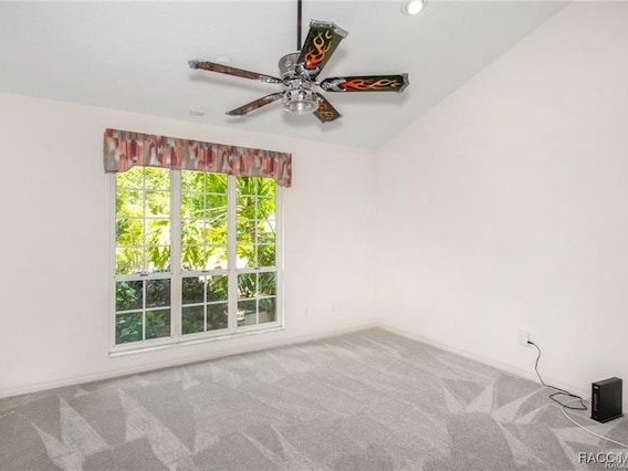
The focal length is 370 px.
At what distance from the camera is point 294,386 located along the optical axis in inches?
132

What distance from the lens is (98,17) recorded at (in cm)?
253

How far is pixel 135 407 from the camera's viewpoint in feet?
9.50

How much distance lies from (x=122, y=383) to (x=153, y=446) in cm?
121

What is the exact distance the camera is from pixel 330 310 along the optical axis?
196 inches

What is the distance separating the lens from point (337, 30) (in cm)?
173

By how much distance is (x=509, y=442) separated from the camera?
8.15 feet

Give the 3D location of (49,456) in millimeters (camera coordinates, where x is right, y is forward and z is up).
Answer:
(-1676, 2269, -1395)

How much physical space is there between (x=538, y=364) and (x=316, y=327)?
2.49 metres

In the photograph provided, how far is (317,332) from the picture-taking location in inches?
191

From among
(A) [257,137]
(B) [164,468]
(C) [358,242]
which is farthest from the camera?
(C) [358,242]

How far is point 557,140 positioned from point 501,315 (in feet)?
5.77

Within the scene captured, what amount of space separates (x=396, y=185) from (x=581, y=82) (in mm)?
2303

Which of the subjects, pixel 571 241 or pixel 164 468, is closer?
pixel 164 468

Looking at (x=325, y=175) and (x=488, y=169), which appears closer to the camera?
(x=488, y=169)

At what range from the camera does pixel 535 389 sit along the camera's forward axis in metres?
3.29

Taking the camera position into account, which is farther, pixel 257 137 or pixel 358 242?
pixel 358 242

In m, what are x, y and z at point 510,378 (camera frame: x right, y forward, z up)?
(1.87, 3.54, -1.37)

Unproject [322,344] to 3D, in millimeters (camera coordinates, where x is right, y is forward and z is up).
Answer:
(100, 4578, -1364)

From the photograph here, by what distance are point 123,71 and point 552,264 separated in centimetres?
415

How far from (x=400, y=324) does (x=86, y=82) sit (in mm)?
4450

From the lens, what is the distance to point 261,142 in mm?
4407

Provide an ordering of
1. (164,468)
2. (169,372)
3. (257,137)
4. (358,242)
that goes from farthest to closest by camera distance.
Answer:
(358,242)
(257,137)
(169,372)
(164,468)
